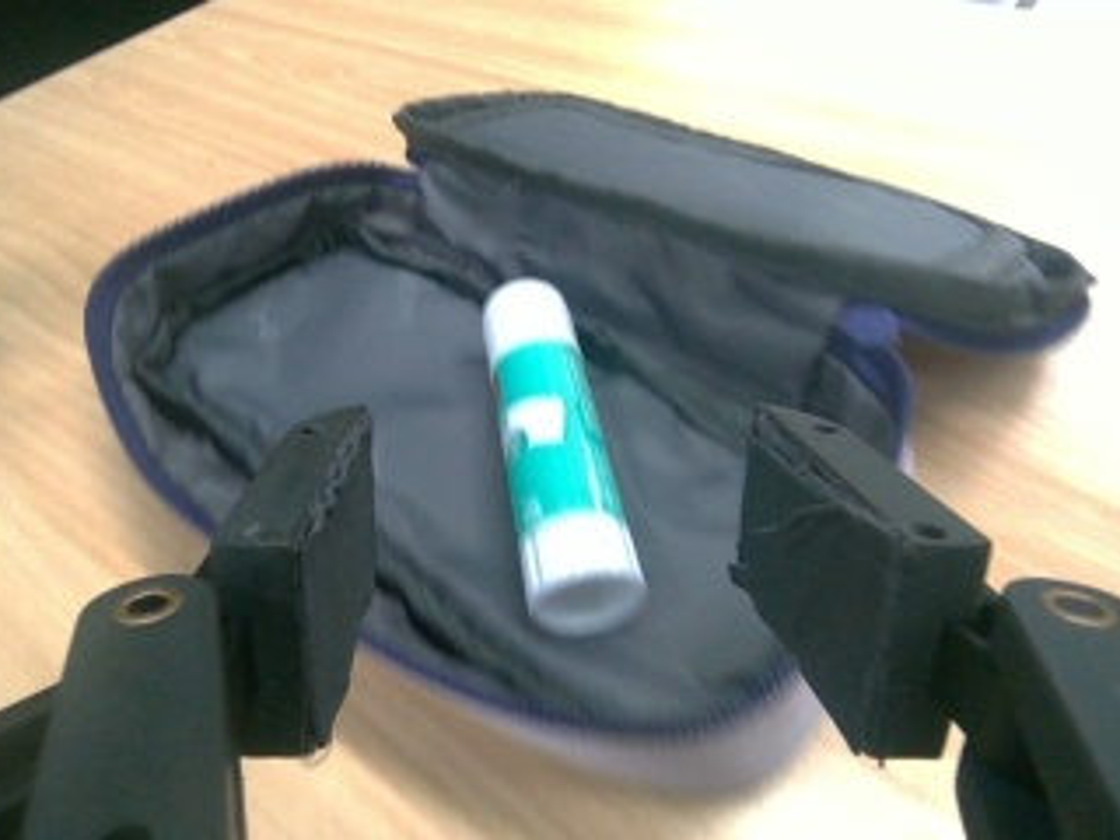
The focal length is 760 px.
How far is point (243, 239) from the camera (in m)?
0.251
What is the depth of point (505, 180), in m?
0.248
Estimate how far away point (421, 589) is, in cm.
17.6
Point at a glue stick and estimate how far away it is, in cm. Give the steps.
Pixel: (558, 453)
Endpoints: (507, 471), (605, 444)
Size in the image = sqrt((605 - 507)^2 + (471 - 444)^2) = 102 px
Real size: about 2.4 cm
Depth = focal length * real size / size in the image = 760 * 2.4 / 102 = 17.9 cm
